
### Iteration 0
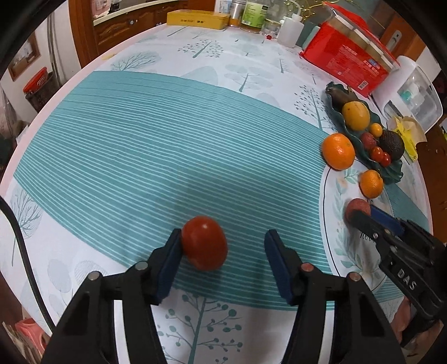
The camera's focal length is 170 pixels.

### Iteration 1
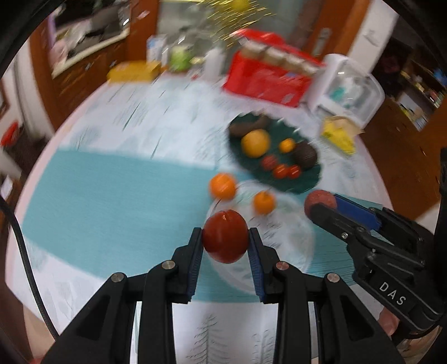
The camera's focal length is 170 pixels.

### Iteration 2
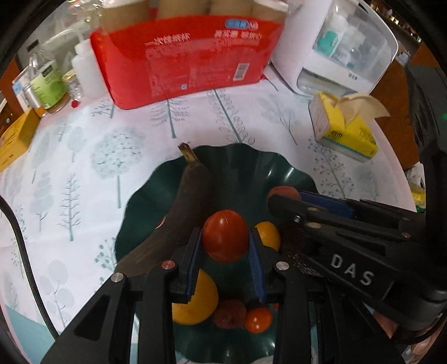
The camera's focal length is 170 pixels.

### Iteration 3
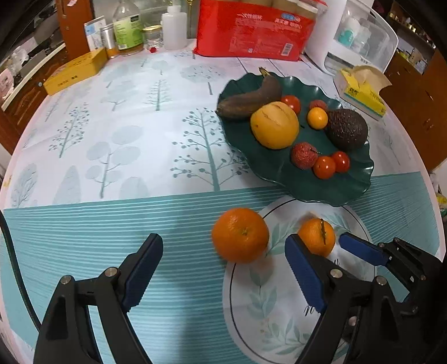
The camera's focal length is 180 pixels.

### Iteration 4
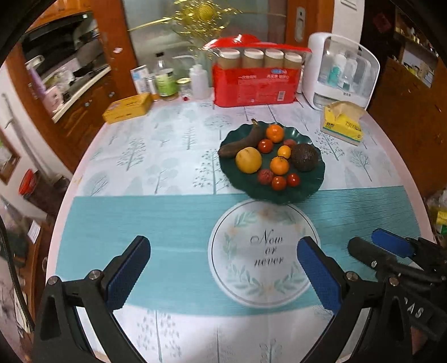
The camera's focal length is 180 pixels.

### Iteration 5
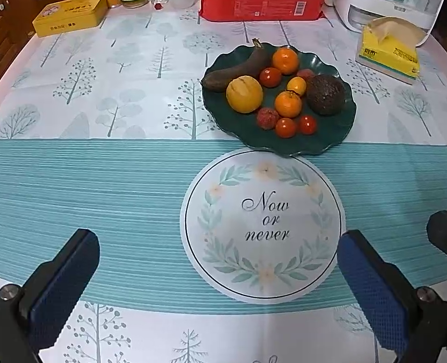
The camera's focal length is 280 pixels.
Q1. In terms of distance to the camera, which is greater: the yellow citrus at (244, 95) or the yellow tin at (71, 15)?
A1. Farther: the yellow tin

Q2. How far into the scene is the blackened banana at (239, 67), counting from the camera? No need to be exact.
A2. Close to 41 cm.

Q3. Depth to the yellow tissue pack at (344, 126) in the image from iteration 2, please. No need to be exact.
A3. Approximately 21 cm.

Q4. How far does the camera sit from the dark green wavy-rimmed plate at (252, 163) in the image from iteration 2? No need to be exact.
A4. About 19 cm.

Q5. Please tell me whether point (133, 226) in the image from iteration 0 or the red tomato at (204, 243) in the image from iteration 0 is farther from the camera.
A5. Point (133, 226) in the image from iteration 0 is further.

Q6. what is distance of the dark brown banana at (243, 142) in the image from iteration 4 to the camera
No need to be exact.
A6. Maybe 37 cm.

